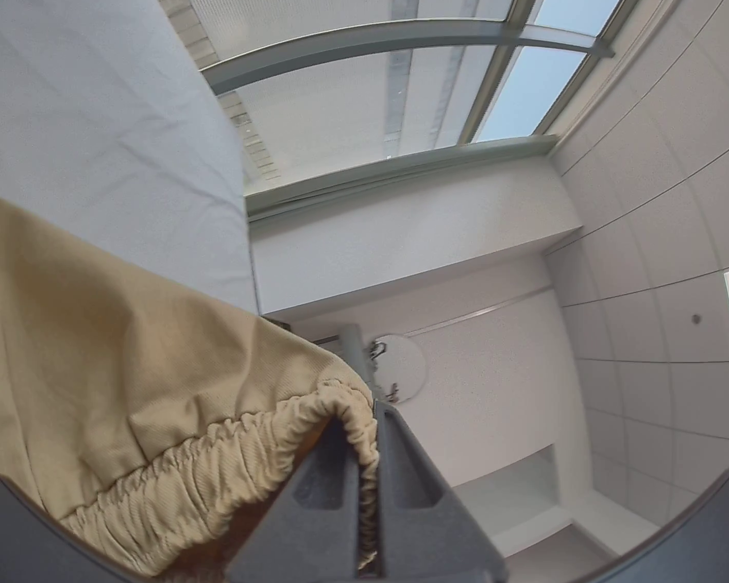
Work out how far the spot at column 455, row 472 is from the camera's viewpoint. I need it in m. Its depth is about 2.37 m.
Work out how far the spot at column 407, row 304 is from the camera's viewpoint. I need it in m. Its depth is about 2.55 m.
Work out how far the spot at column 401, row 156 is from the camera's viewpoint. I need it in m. Its depth is about 1.86 m.
